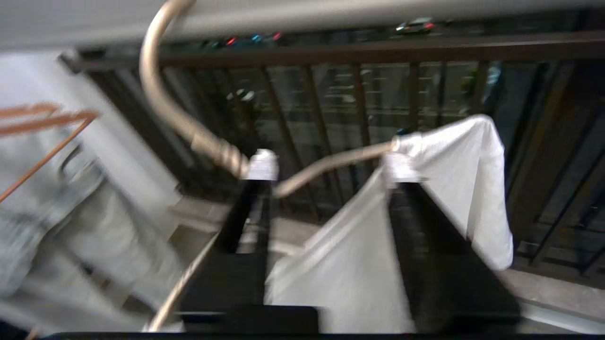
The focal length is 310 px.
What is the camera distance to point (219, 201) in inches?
60.86

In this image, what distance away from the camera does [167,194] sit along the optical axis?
1.56 meters

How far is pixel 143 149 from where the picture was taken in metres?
1.42

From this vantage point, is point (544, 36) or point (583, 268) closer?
point (544, 36)

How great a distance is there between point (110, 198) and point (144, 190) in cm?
63.3

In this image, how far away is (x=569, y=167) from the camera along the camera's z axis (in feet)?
2.20

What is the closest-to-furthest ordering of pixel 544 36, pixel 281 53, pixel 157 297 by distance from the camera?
pixel 544 36, pixel 281 53, pixel 157 297

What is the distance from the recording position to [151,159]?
145.6 cm

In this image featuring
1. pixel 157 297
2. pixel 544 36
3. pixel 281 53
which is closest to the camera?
pixel 544 36

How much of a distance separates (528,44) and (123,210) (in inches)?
40.98

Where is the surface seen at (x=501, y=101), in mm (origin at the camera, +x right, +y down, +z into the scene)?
(419, -148, 634)

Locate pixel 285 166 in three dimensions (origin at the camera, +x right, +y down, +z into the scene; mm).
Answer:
(-64, -20, 1103)

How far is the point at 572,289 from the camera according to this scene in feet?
3.02

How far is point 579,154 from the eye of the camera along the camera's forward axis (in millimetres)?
638

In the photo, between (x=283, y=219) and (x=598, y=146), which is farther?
(x=283, y=219)

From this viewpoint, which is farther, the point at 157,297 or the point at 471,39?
the point at 157,297

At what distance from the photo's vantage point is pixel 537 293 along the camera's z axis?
0.94 metres

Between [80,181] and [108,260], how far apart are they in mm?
276

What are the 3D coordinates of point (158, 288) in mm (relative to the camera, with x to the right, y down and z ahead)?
(-499, 403, 1042)

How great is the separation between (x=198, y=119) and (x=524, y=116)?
0.96 m

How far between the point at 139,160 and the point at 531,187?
1484 mm

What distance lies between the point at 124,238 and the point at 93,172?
0.23 metres

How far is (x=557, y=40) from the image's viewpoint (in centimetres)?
48.0
